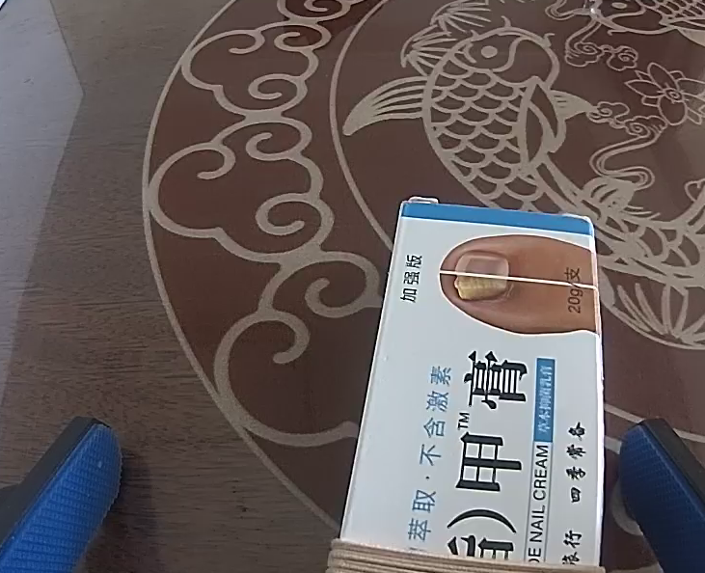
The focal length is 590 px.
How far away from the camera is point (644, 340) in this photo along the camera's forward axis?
0.126 m

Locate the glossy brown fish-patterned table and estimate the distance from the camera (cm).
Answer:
(42, 184), 15.8 cm

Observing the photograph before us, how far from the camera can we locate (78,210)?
0.500 ft

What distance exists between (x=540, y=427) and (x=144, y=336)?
8.9 cm

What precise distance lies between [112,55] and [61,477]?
0.161m

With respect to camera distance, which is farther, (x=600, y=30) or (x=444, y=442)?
(x=600, y=30)

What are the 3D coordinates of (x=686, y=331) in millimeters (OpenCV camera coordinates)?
(80, 12, 127)

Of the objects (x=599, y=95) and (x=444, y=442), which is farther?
(x=599, y=95)

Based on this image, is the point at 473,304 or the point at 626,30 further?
the point at 626,30

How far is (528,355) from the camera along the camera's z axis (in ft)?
0.324

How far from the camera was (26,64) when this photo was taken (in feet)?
0.637

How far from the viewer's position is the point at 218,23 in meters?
0.199

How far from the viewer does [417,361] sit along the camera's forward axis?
9.9cm

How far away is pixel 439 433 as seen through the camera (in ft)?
0.303

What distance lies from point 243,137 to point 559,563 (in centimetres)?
13.6

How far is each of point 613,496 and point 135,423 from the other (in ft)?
0.332

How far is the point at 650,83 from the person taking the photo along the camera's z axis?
0.177 metres

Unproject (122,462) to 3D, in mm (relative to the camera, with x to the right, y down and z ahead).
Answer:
(-48, 37, 115)
